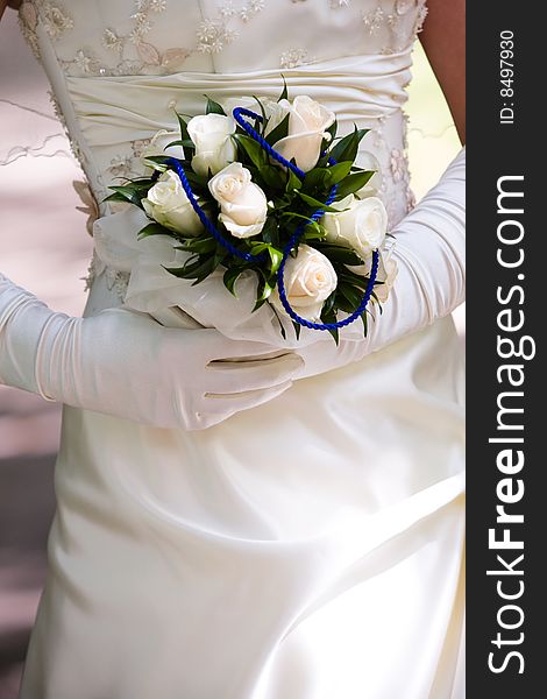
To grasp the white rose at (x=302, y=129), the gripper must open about 0.05 m.
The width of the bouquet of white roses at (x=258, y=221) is 0.21 m.
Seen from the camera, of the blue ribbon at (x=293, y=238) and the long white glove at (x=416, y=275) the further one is the long white glove.
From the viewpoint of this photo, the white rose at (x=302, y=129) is 1.36 m away.
